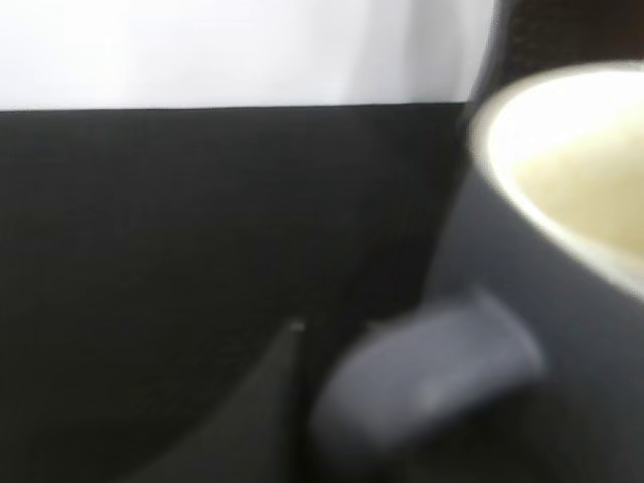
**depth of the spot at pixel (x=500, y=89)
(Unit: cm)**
Maybe 18.3 cm.

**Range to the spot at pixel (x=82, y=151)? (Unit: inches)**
The spot at pixel (x=82, y=151) sits about 9.3 in away.

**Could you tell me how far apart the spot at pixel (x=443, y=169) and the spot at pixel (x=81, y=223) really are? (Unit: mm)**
153 mm or so.

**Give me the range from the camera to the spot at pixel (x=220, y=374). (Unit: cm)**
It's roughly 14.0 cm from the lens.

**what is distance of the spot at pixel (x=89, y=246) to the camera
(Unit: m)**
About 0.183 m from the camera.

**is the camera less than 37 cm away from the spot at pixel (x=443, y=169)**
Yes.

